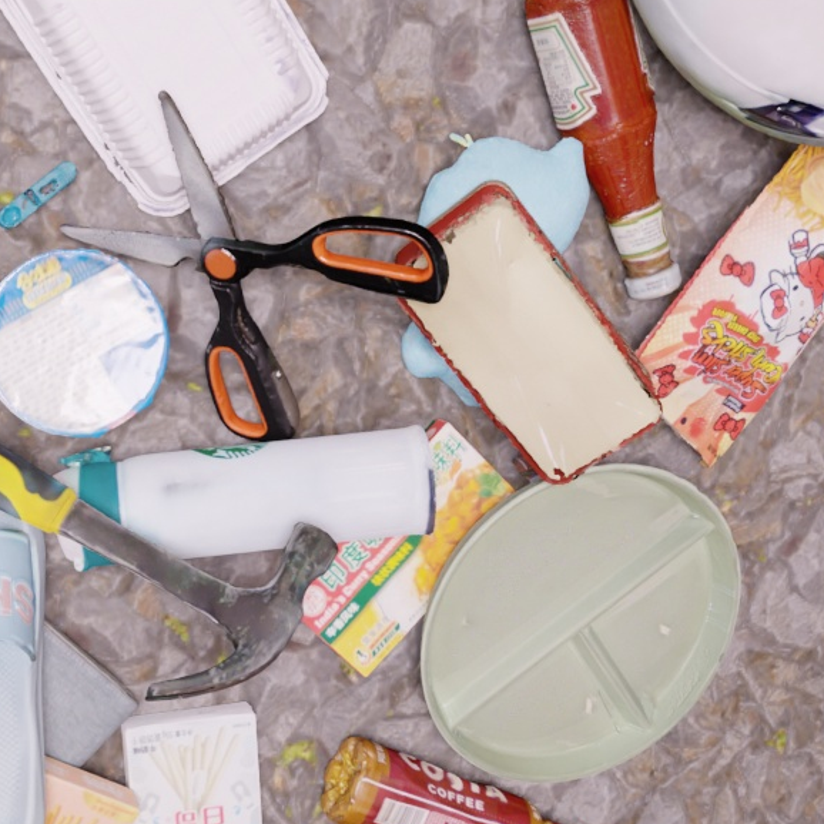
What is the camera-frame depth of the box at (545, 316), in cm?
76.3
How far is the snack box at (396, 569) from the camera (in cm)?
84.0
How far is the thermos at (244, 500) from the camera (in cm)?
78.0
